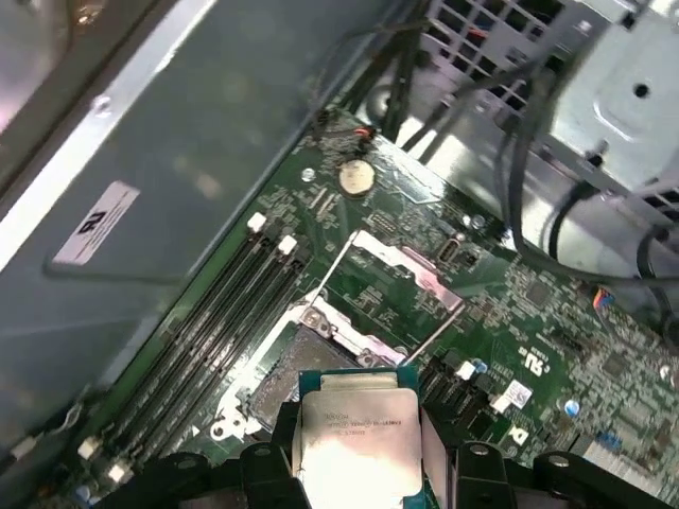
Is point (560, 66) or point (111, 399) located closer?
point (560, 66)

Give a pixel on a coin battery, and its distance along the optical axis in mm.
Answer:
(354, 175), 237 mm

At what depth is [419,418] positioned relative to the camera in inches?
6.10

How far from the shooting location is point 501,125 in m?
0.258

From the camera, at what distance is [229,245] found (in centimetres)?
24.0

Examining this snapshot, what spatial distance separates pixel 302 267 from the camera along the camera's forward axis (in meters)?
0.236

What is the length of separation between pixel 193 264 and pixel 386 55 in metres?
0.174

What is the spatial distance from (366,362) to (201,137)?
14.4 cm

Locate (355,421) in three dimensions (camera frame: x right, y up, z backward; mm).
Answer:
(7, -60, -154)

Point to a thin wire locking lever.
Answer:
(442,328)

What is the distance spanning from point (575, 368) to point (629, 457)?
56 mm

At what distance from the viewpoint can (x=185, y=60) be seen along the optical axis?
0.101m

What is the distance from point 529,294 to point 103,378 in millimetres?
243

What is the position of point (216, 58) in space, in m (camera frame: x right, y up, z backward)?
(-0.034, 0.058, -0.120)

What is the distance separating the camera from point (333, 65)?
220 millimetres

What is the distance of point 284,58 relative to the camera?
167 mm

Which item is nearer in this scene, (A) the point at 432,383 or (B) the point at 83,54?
(B) the point at 83,54

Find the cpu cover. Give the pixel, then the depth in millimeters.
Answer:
(424, 280), 237 millimeters

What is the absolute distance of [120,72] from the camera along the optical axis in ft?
0.306
